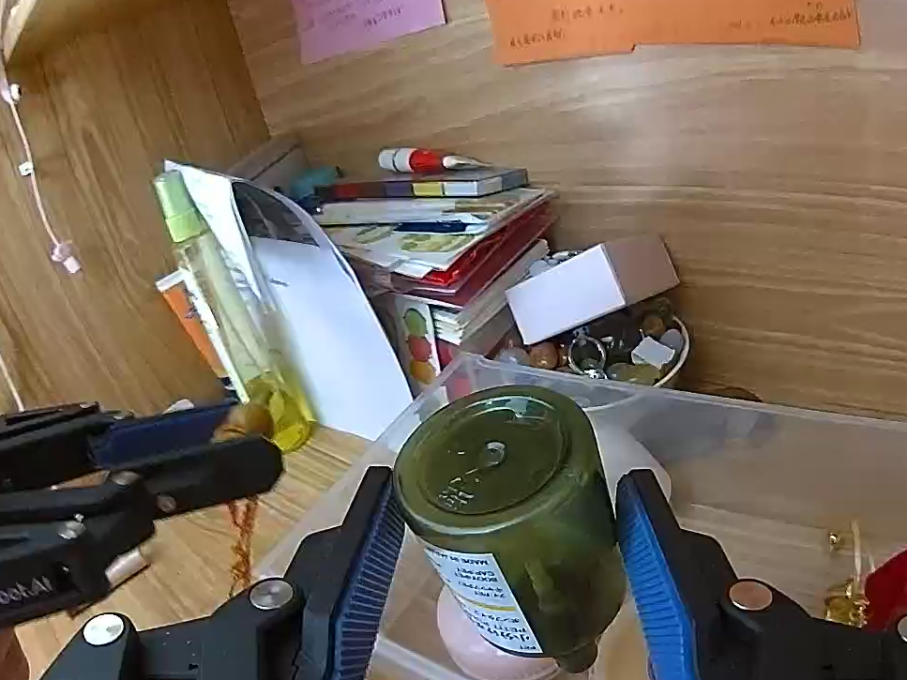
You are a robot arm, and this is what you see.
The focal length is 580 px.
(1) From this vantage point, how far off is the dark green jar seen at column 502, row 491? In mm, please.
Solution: about 102 mm
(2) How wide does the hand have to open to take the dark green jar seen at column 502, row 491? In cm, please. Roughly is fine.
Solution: about 4 cm
